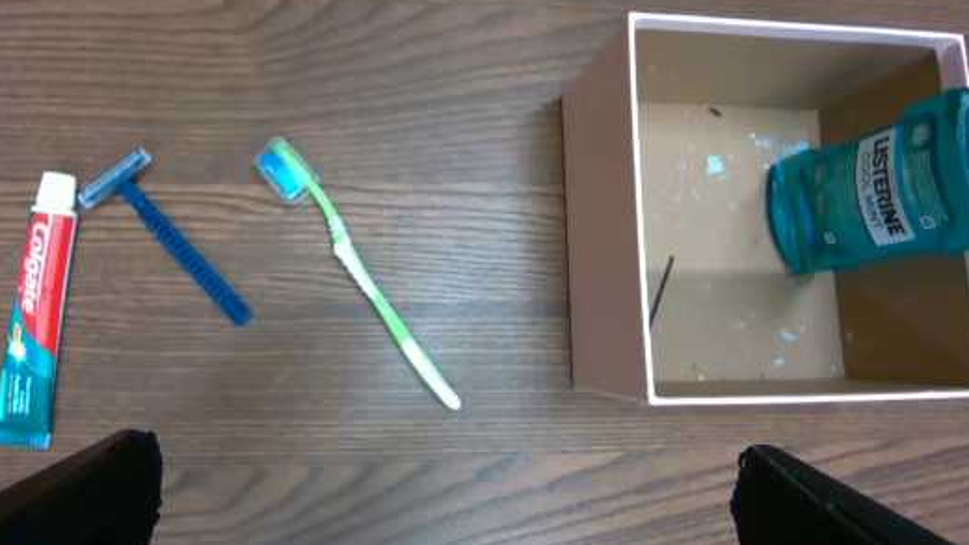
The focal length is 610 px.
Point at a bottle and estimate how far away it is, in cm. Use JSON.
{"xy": [919, 186], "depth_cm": 28.8}
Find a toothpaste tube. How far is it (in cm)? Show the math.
Location: (19, 428)
Edge pixels: (17, 445), (62, 174)
Span in pixels = √((62 − 17)² + (445 − 174)²) = 275 px
Real span ≈ 14.5 cm
Depth = focal length × real span / span in pixels = 610 × 14.5 / 275 = 32.2 cm
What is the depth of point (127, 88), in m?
0.35
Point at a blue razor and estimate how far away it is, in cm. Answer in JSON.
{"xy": [118, 179], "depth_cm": 33.2}
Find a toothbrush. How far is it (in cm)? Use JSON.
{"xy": [283, 168], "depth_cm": 34.9}
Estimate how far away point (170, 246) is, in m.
0.34
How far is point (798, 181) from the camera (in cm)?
37.1
